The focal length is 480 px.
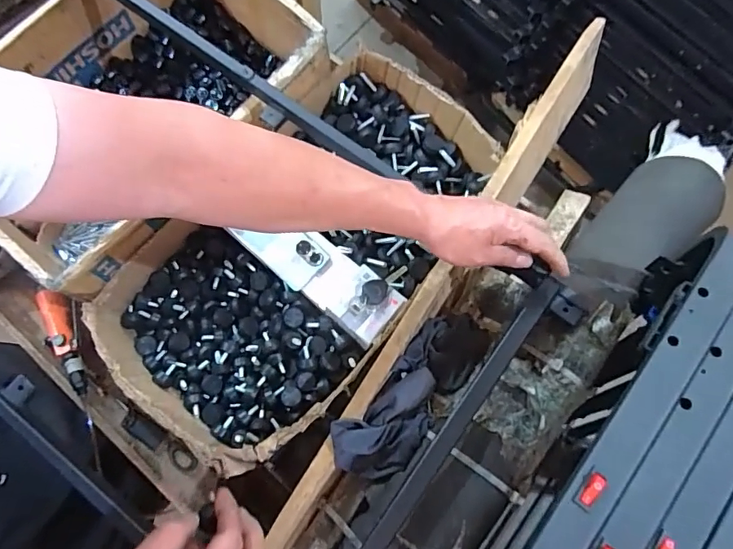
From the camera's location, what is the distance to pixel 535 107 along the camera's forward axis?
0.690 meters

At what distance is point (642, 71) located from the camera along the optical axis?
3.679 feet

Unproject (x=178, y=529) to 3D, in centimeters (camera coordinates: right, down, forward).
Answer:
(-15.5, 21.1, 38.7)

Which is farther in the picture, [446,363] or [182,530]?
[446,363]

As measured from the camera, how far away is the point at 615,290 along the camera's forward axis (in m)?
0.596

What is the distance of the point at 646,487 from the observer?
36.0 cm

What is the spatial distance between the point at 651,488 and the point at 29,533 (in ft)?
2.006

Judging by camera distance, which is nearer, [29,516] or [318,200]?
[318,200]

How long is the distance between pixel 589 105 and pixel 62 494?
140.1 cm

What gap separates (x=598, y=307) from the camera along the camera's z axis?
1.902ft

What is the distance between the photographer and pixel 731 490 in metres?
0.365

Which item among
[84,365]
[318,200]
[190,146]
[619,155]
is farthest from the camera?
[619,155]

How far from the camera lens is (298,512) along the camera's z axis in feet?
1.738

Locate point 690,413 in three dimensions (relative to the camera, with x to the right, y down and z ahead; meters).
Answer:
(0.244, 0.105, 0.377)

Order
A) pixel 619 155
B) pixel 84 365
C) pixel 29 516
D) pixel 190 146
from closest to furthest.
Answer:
pixel 190 146 → pixel 29 516 → pixel 84 365 → pixel 619 155

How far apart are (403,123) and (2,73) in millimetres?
585

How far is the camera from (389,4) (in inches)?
64.83

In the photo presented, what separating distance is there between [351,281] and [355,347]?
0.095 metres

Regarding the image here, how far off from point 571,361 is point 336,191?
13.73 inches

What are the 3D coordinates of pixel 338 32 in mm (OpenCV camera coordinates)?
(-109, -927, 1825)

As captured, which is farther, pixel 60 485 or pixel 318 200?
pixel 60 485

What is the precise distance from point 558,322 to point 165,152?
470mm

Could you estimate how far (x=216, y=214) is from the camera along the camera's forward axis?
0.399 metres
